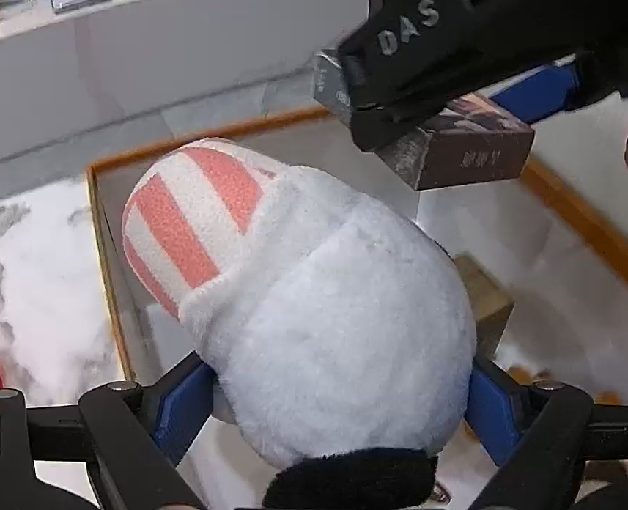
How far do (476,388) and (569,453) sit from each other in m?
0.047

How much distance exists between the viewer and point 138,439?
0.272 feet

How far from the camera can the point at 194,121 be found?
49.63 inches

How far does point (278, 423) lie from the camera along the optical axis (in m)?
0.112

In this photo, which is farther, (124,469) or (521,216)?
(521,216)

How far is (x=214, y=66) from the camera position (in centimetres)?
130.0

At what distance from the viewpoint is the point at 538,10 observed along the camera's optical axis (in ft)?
0.275

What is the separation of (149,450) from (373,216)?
73 mm

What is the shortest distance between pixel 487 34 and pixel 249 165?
2.51 inches

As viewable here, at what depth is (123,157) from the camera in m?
0.267

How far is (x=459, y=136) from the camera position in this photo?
0.559 ft

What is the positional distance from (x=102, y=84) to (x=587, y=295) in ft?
3.991

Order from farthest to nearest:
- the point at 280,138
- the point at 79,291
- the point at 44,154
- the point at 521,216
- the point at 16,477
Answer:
the point at 44,154 > the point at 79,291 > the point at 280,138 > the point at 521,216 > the point at 16,477

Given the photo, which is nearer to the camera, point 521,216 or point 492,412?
point 492,412

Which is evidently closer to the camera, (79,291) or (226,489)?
(226,489)

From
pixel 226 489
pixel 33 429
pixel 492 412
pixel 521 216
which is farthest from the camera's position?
pixel 521 216

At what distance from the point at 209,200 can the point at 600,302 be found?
0.640ft

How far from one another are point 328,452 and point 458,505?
0.165m

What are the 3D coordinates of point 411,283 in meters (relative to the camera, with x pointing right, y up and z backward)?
(0.021, -0.006, -0.118)

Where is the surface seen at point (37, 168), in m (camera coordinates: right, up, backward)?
(-0.638, 0.191, -1.138)

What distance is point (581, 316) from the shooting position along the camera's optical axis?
0.247m

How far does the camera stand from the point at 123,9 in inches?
43.19

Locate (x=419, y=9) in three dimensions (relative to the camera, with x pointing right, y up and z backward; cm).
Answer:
(2.1, 5.0, -10.3)
